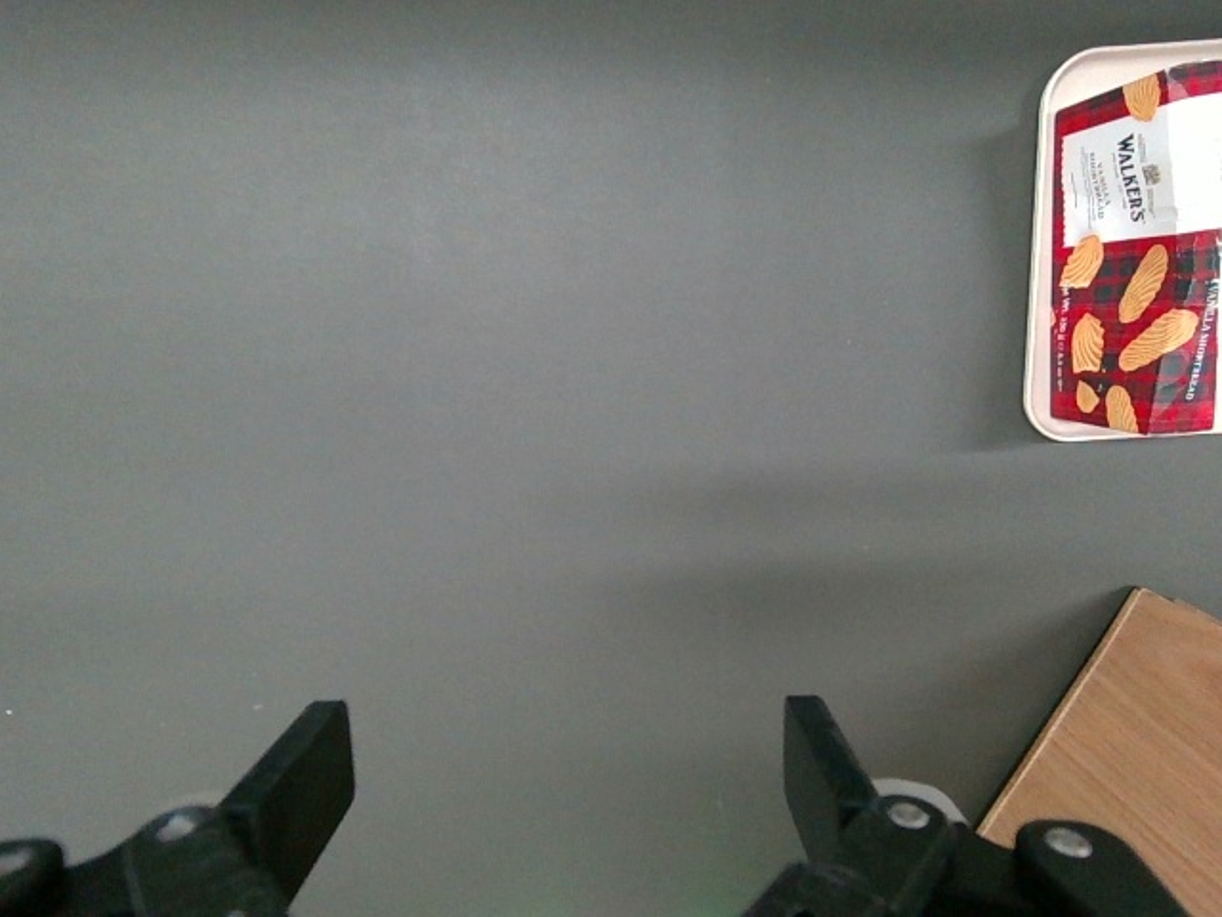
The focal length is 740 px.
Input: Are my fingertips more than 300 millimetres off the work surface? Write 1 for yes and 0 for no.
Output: 1
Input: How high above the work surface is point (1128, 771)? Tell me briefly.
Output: It's 88 millimetres up.
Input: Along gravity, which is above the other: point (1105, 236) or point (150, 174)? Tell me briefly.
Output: Point (1105, 236) is higher.
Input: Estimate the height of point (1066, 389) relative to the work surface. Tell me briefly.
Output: It's 24 millimetres up.
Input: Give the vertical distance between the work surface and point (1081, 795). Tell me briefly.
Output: It's 69 millimetres up.
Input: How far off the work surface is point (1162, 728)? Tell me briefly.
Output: It's 90 millimetres up.
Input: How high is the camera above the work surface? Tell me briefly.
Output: It's 549 millimetres up.
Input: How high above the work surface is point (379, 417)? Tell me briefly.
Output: Its height is 0 millimetres.
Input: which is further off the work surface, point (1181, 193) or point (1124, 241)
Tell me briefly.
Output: Point (1181, 193) is higher.
